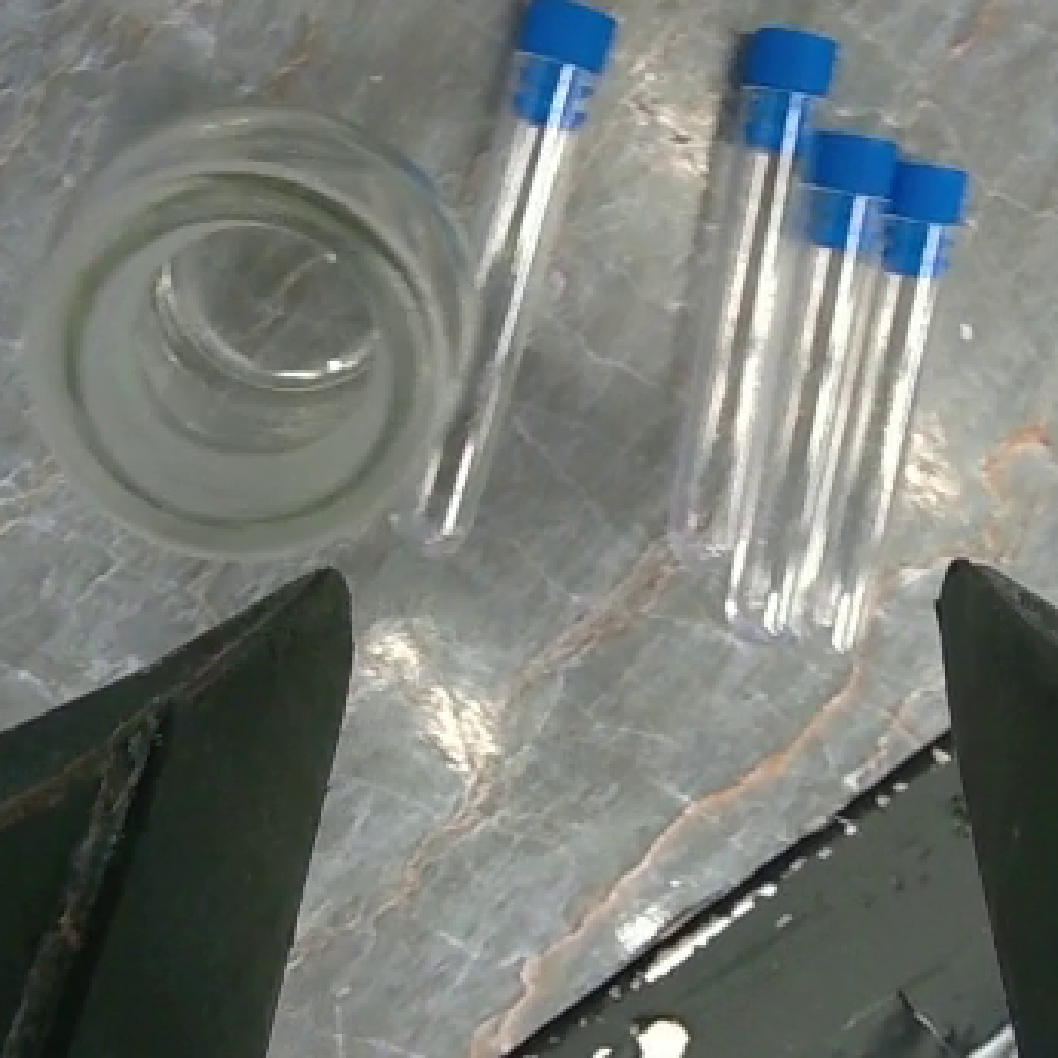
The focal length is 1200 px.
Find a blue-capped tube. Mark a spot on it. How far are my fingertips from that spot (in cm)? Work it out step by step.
Where the fingertips would meet: pixel (642, 601), depth ≈ 14.9 cm
Blue-capped tube: pixel (567, 35), depth ≈ 16.6 cm
Ahead = object depth - fingertip depth = 16.6 - 14.9 = 1.7 cm
Right of the fingertips ≈ -1.1 cm
Down from the fingertips ≈ -7.7 cm
Distance = sqrt(ahead^2 + right^2 + down^2) = sqrt(1.7^2 + (-1.1)^2 + (-7.7)^2) = 8.0 cm
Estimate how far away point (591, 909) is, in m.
0.22
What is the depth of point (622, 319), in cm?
19.0
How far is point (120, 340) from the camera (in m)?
0.10
